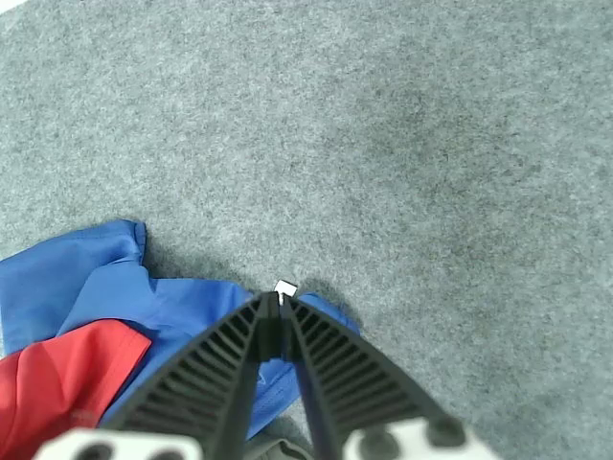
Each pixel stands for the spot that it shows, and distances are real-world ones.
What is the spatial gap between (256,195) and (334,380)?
0.215m

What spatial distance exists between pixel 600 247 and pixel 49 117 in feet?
1.274

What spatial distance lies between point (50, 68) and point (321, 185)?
0.749 feet

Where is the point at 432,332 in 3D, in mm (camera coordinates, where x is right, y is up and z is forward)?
(80, -63, 272)

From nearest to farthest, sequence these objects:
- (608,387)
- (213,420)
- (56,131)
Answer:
(213,420)
(608,387)
(56,131)

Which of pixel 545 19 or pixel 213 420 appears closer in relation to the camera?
pixel 213 420

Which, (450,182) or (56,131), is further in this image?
(56,131)

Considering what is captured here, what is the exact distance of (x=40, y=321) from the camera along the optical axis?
0.935 feet

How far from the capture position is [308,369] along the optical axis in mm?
98

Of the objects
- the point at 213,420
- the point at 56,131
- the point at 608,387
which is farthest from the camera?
the point at 56,131

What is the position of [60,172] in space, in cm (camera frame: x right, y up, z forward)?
(-18.0, 4.4, 32.0)

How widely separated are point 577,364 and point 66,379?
30.0cm

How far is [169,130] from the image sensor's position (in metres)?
0.310

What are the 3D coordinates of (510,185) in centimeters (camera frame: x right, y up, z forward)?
(13.0, 2.9, 27.3)

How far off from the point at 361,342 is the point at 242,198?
0.207 m

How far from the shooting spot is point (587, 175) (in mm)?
267

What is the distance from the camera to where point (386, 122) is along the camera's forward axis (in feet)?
0.945

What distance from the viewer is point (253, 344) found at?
0.115 metres

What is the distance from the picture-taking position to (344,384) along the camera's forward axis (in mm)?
92

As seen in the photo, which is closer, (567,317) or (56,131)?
(567,317)

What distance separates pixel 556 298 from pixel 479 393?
7.5cm

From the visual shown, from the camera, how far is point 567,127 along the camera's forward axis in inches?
10.68

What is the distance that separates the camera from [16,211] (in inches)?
12.68
